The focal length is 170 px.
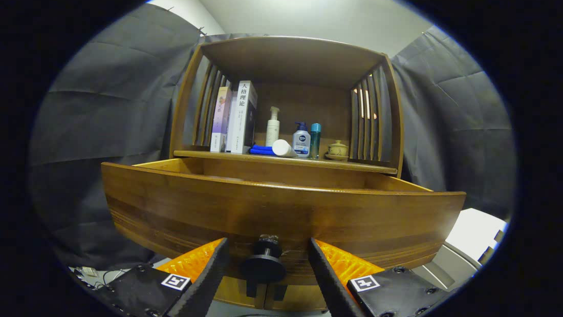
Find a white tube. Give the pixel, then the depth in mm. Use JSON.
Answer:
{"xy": [283, 148], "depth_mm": 361}

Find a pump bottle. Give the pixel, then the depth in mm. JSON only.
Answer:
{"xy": [273, 125], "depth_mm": 592}

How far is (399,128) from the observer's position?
30.9 cm

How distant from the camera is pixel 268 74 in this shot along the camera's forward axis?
0.610 m

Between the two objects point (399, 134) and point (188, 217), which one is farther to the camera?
point (399, 134)

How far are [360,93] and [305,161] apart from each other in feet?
1.570

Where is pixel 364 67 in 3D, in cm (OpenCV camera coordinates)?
(29.2, -37.6, 45.2)

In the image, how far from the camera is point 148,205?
13.5cm

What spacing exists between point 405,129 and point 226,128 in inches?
47.92

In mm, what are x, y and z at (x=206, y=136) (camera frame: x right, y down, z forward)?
(-250, -88, 518)

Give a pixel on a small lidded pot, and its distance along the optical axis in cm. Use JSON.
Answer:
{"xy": [338, 149], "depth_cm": 58.9}

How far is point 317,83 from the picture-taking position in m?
0.667

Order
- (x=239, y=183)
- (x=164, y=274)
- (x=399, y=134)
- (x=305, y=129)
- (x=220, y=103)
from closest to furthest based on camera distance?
(x=164, y=274) < (x=239, y=183) < (x=399, y=134) < (x=220, y=103) < (x=305, y=129)

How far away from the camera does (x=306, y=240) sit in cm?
12.8

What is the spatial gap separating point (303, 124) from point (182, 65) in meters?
1.146

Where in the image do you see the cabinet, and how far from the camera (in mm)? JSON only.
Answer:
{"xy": [290, 66], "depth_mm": 538}

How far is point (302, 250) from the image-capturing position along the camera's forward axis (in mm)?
129

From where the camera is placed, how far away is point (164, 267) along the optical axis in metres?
0.064

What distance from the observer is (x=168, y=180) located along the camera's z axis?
13.0 cm

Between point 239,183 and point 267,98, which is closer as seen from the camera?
point 239,183

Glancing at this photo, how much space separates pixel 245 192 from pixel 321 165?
239 mm
